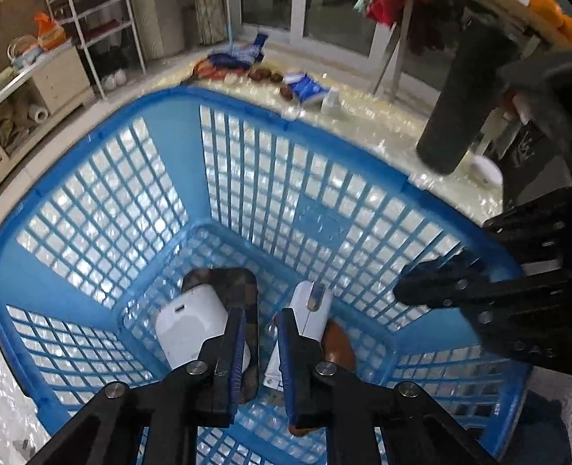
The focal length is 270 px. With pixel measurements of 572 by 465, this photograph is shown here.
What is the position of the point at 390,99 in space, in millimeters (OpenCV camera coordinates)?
(453, -569, 996)

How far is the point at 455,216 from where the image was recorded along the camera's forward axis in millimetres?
115

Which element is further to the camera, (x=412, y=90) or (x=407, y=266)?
(x=412, y=90)

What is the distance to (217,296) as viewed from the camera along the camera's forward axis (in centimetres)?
18.6

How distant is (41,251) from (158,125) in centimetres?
11.6

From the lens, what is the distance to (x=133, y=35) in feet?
3.580

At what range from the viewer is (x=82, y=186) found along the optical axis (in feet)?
0.441

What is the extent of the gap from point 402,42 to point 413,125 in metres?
0.517

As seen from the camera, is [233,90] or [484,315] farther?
[233,90]

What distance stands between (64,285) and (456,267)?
0.805 feet

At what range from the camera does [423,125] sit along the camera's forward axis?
38.2 centimetres

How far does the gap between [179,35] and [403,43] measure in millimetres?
1463

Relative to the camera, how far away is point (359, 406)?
0.059 metres

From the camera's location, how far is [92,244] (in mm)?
158

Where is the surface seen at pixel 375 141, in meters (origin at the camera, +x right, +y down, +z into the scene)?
(0.123, -0.125, 0.344)

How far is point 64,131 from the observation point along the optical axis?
1.023 metres

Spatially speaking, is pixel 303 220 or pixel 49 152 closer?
pixel 303 220

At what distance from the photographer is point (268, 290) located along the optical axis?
0.228 m

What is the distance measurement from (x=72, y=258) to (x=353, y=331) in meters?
0.227

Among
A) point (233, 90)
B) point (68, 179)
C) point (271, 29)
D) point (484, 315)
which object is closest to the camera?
point (484, 315)

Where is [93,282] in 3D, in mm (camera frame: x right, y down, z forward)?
(-148, 37, 169)

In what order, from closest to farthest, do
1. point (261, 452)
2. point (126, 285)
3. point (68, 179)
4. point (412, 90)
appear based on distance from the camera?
point (68, 179) < point (261, 452) < point (126, 285) < point (412, 90)

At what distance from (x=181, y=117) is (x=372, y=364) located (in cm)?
24.0
